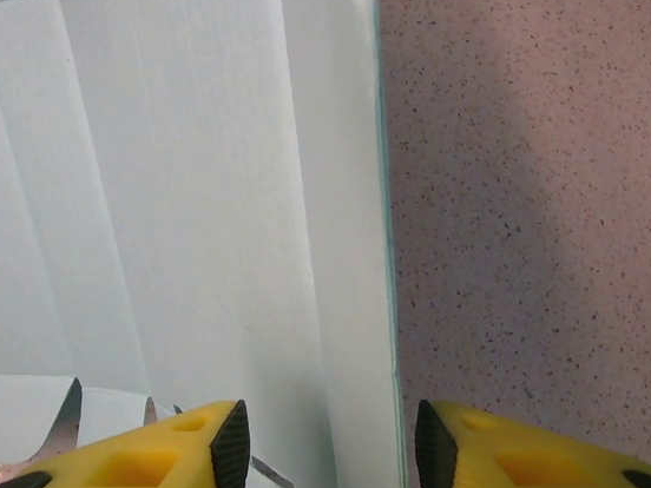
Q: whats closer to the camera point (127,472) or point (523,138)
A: Point (127,472).
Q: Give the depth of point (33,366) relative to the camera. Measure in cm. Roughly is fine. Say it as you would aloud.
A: Twenty centimetres.
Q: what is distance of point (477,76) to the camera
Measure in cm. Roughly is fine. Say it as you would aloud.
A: Thirty-five centimetres.
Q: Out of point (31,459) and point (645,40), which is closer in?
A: Point (31,459).
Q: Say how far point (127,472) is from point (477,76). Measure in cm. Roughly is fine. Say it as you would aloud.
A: Thirty-five centimetres.
